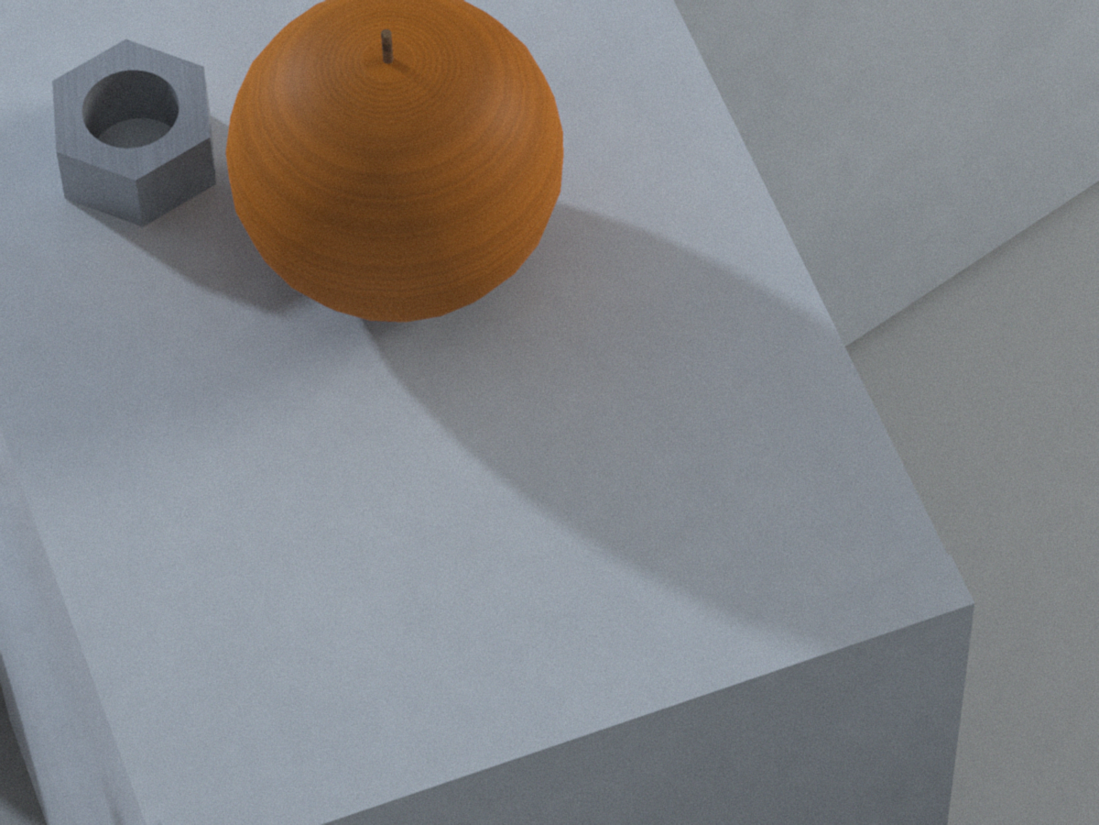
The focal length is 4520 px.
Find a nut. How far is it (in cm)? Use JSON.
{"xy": [123, 97], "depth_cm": 115.0}
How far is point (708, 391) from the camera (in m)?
1.110
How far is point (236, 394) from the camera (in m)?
1.112
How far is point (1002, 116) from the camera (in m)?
1.573
